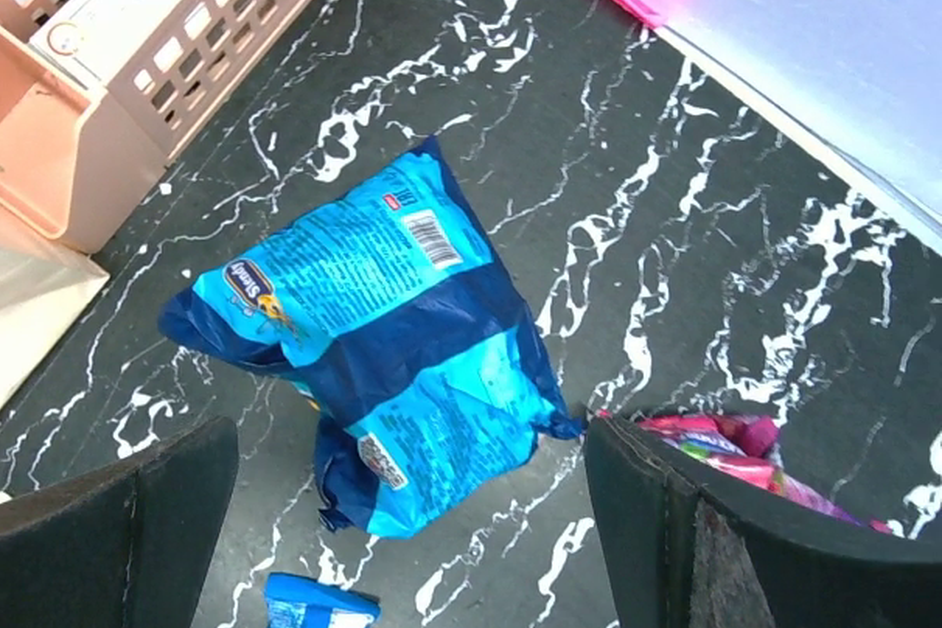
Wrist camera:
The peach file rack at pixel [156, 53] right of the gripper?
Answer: Nope
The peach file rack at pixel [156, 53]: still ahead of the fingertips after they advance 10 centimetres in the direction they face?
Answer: Yep
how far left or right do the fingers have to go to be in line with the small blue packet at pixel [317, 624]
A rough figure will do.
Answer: Left by 6 centimetres
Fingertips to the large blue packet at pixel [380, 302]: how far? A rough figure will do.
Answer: 15 centimetres
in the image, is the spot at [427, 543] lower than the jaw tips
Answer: Yep
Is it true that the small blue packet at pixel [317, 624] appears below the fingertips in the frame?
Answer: Yep
